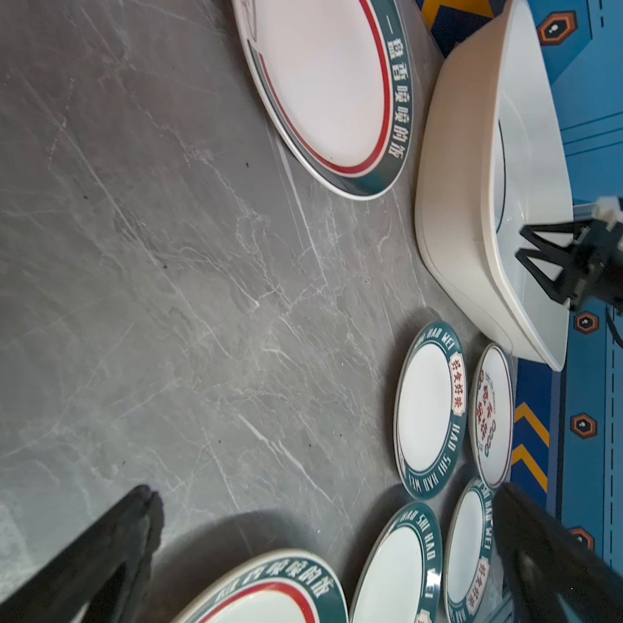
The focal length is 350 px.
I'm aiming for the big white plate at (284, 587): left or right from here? left
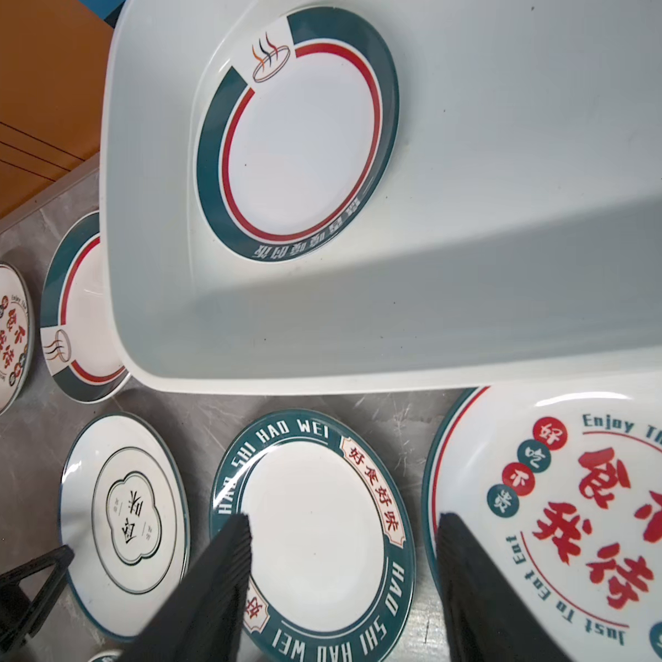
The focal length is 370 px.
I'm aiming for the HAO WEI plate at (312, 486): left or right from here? left
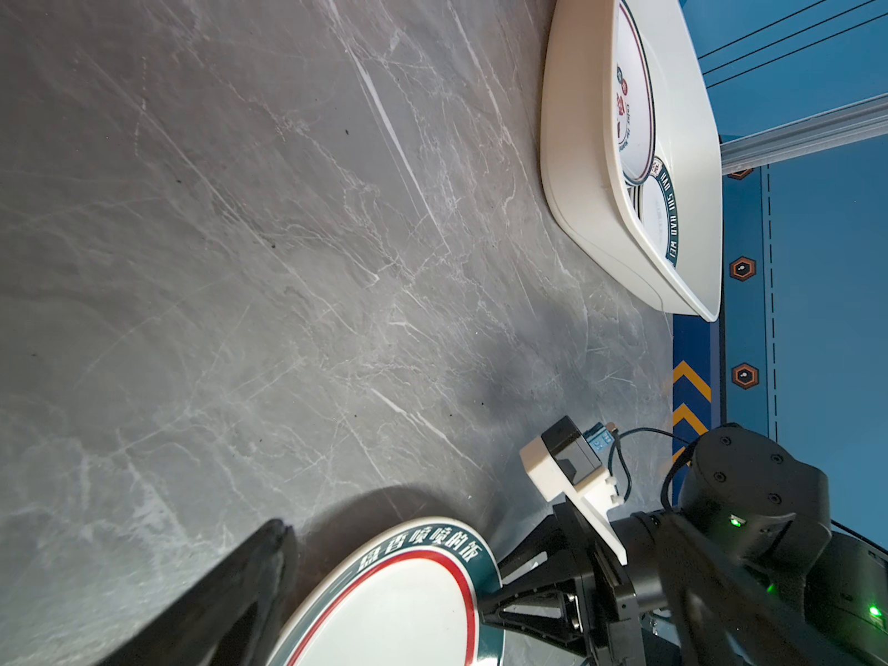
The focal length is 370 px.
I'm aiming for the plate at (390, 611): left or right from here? left
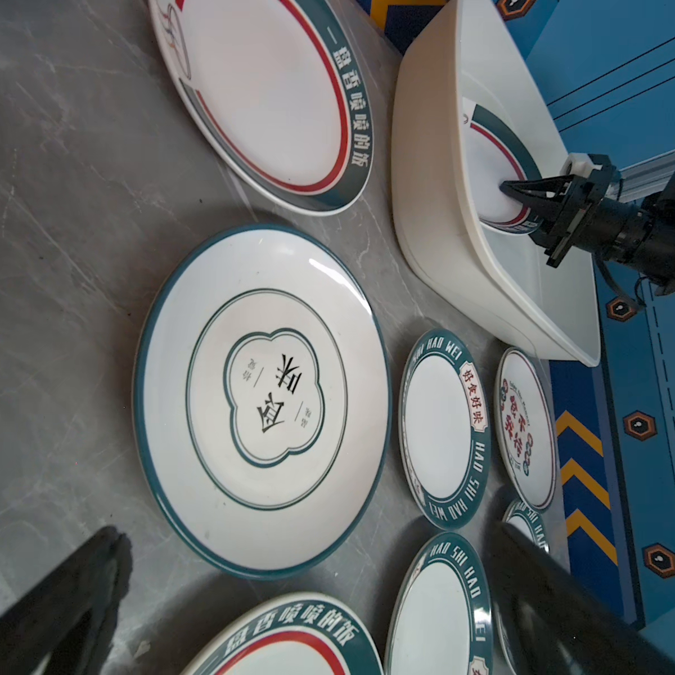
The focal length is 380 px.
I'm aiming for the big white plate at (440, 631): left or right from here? right
